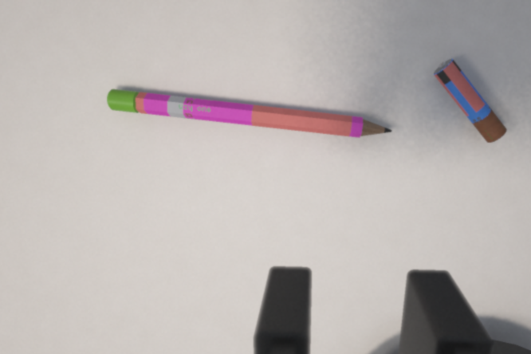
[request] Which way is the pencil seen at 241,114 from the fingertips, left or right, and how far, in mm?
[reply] left by 44 millimeters
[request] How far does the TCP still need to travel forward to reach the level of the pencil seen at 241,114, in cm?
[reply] 10.9 centimeters
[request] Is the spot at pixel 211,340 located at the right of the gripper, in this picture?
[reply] no
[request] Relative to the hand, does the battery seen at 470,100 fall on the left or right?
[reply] right
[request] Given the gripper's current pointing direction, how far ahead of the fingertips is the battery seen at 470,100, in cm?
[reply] 10.9 centimeters
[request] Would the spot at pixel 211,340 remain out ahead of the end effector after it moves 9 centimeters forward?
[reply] yes
